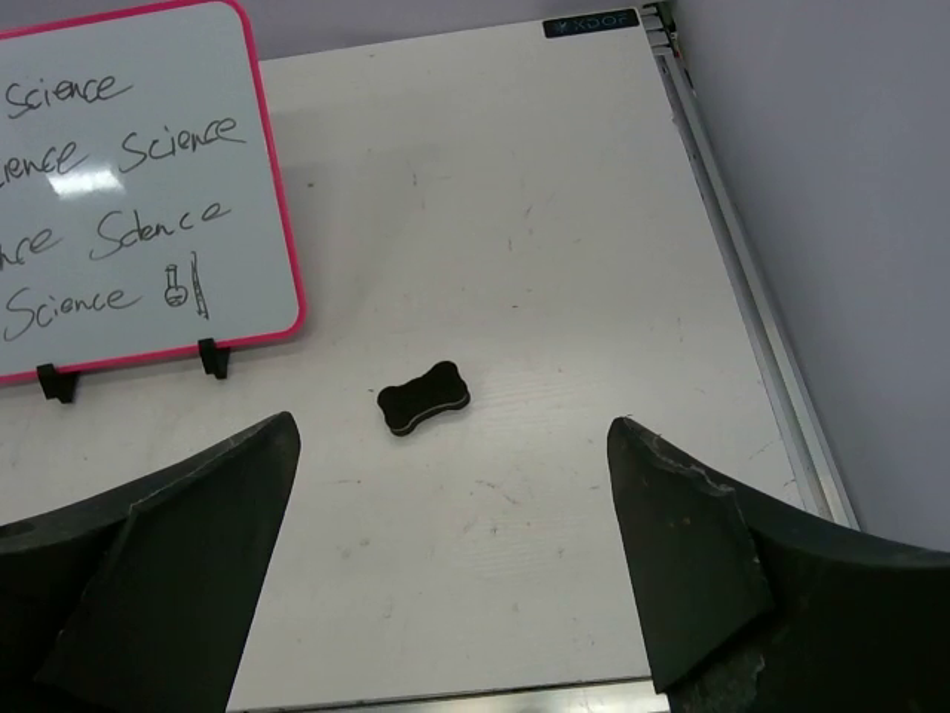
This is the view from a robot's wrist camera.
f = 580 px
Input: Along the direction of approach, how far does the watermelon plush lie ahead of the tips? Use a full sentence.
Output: I don't see a watermelon plush.
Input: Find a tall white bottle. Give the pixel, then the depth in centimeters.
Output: The camera can't see the tall white bottle from here.
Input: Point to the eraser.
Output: (423,401)
